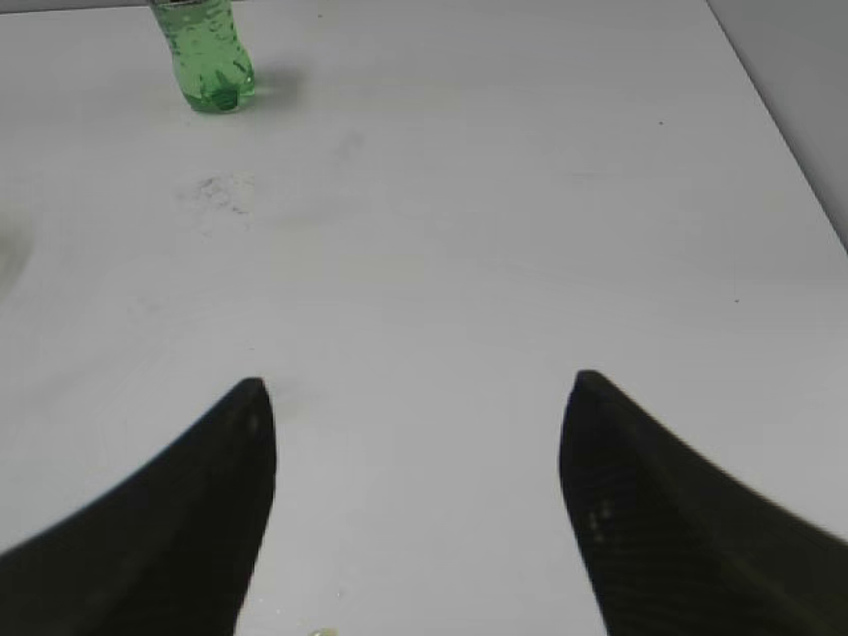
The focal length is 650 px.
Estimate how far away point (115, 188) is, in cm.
48.2
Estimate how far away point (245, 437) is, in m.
0.099
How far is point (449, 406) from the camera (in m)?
0.370
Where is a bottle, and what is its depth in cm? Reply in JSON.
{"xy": [213, 69], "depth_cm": 50.5}
